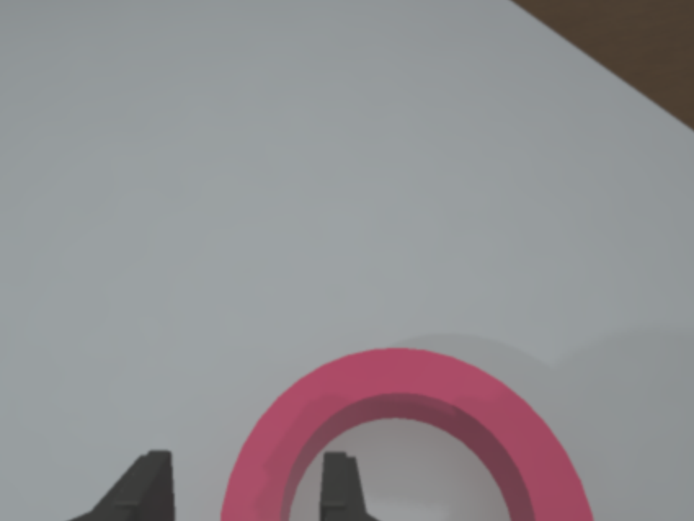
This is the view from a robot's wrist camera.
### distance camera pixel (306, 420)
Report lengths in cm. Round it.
16 centimetres

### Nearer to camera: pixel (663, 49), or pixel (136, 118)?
pixel (136, 118)

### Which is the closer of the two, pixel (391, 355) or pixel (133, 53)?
pixel (391, 355)

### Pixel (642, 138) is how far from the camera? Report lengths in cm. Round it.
30 centimetres

